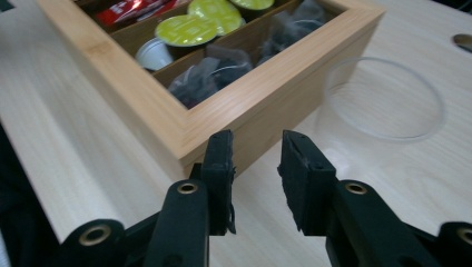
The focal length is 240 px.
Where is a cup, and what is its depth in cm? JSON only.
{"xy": [369, 101], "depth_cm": 21.0}
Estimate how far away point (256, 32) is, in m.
0.23
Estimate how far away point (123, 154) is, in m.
0.23
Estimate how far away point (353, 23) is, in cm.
20.7
